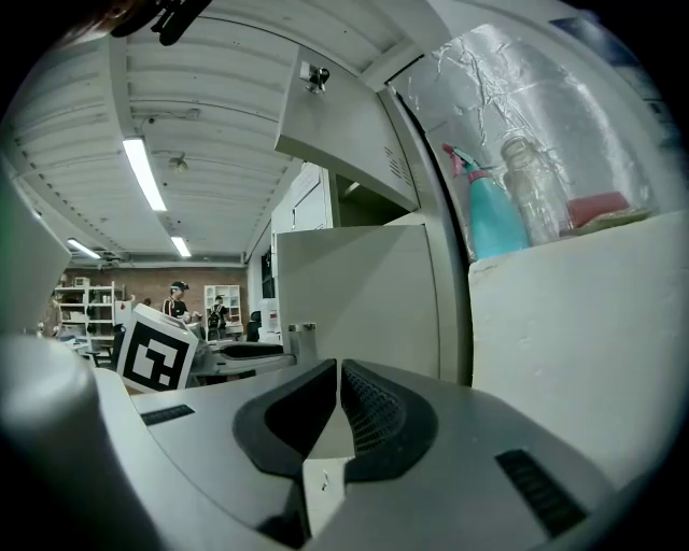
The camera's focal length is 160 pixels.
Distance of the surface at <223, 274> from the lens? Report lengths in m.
Somewhere near 4.456 m.
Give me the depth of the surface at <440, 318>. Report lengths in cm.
23.7 cm, roughly.
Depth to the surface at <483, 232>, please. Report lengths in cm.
It's 19.0 cm away.
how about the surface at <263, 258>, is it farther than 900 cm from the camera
no
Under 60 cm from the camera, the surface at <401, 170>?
yes
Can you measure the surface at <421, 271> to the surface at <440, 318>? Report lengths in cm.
Roughly 8.3 cm in a straight line.
